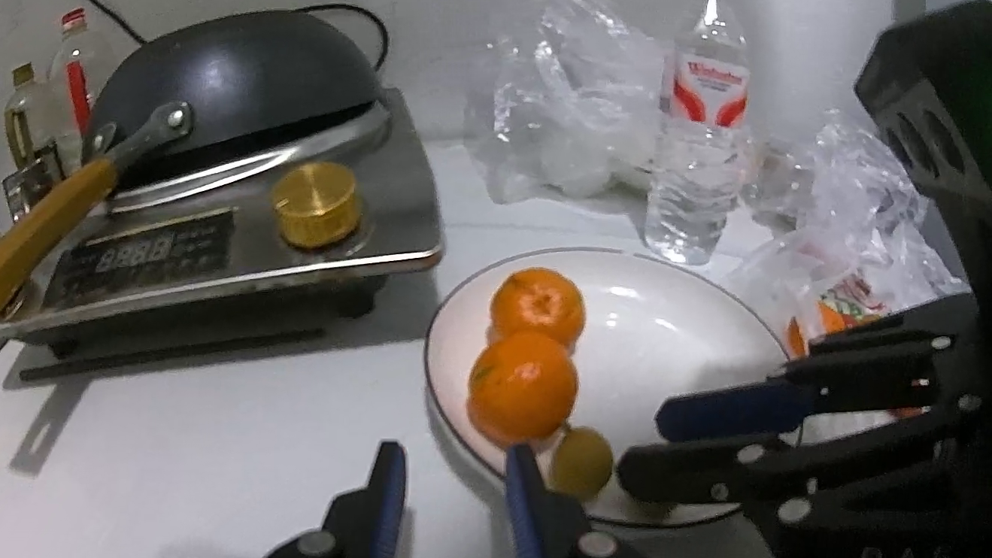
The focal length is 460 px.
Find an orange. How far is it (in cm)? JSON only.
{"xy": [523, 384], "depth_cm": 16.0}
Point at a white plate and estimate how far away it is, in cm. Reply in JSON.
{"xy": [665, 334], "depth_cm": 23.6}
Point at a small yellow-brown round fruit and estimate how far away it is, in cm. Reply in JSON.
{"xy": [581, 466], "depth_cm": 15.4}
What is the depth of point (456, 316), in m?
0.219
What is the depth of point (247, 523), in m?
0.165
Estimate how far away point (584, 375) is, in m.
0.215
